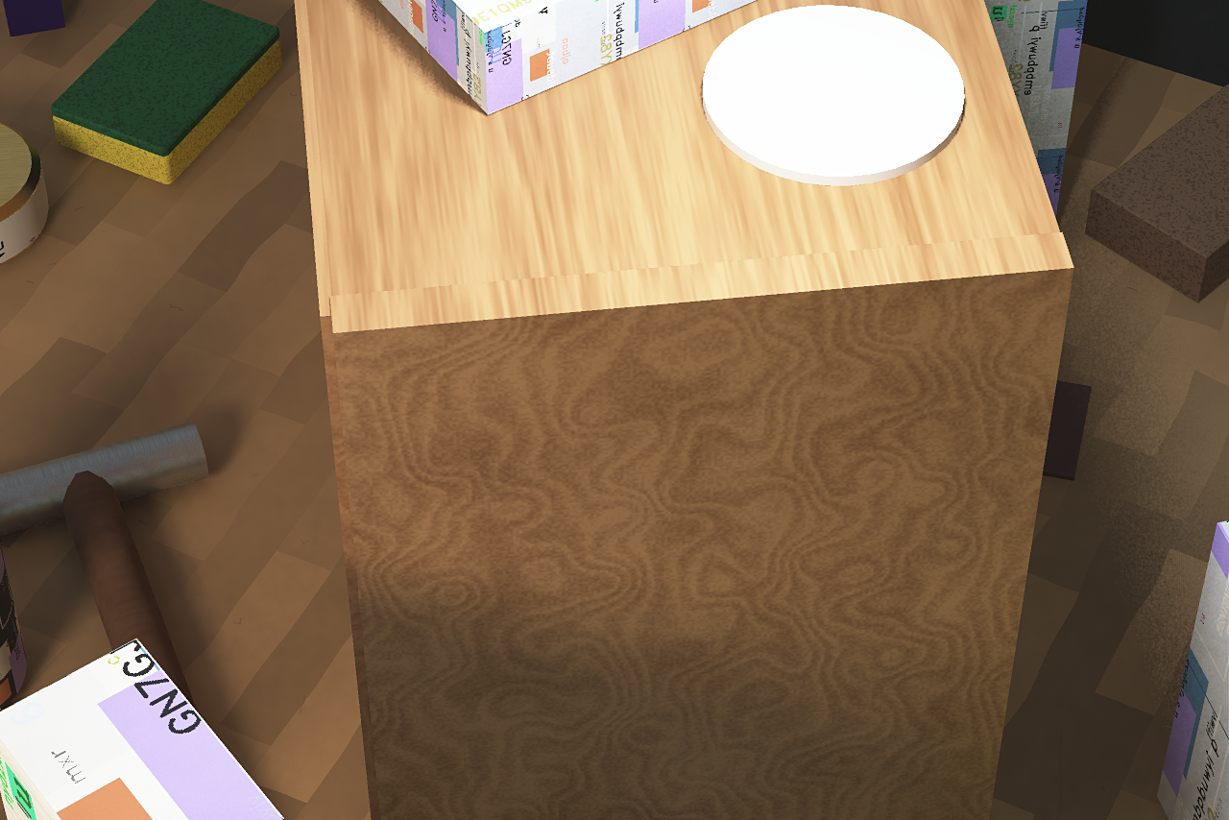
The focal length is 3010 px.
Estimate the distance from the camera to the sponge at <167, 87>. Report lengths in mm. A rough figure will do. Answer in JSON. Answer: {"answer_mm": 1524}
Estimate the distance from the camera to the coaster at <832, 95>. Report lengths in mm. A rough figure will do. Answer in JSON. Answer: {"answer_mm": 978}
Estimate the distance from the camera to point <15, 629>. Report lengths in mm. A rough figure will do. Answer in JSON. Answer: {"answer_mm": 1269}
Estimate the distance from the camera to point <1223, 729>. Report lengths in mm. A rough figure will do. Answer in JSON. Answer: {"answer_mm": 1163}
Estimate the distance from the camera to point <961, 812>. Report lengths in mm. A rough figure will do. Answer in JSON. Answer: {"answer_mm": 1133}
